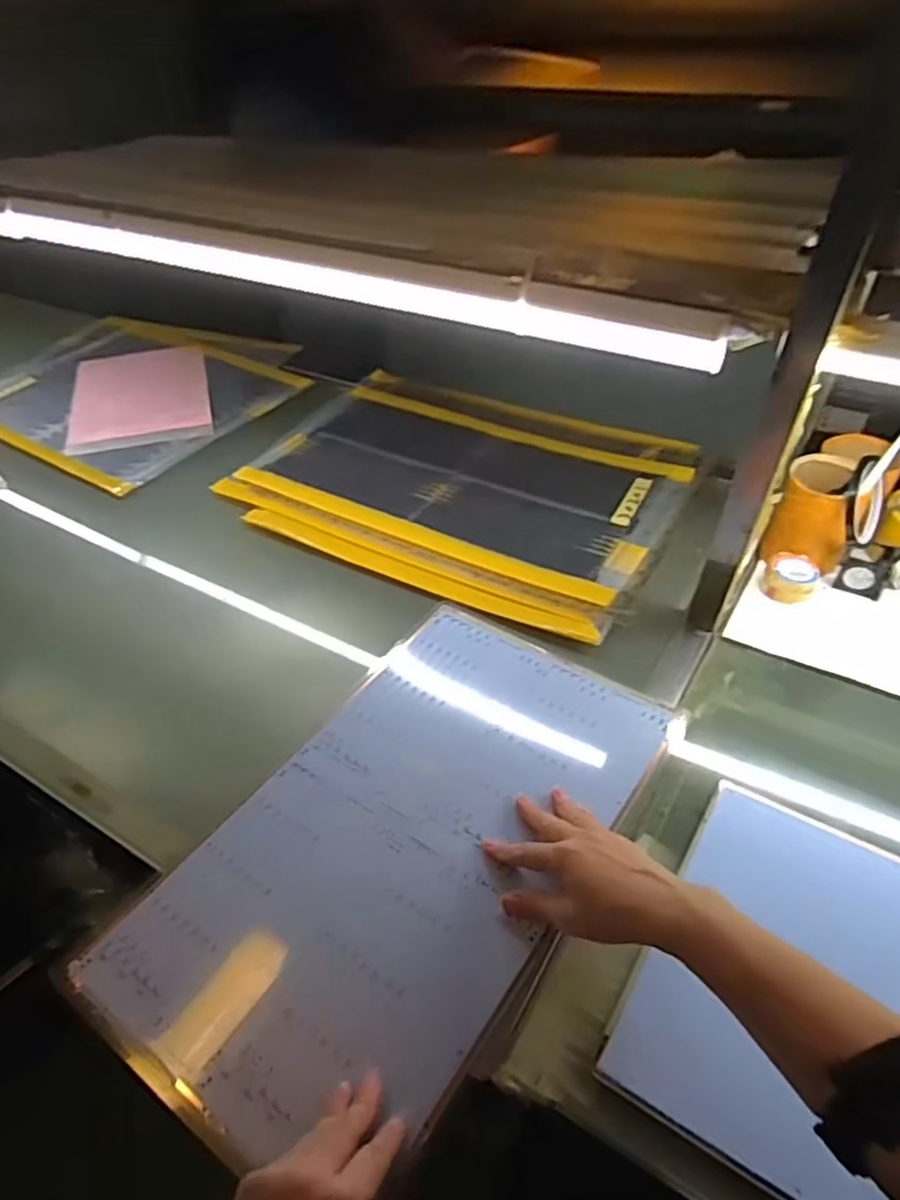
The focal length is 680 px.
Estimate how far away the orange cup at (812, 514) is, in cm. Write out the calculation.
Opposite edges: (845, 458), (822, 575)
True size ~ 12.8 cm
Apparent size = sqrt((845 - 822)**2 + (575 - 458)**2) = 119 px
Depth = focal length * true size / apparent size = 680 * 12.8 / 119 = 73.1 cm
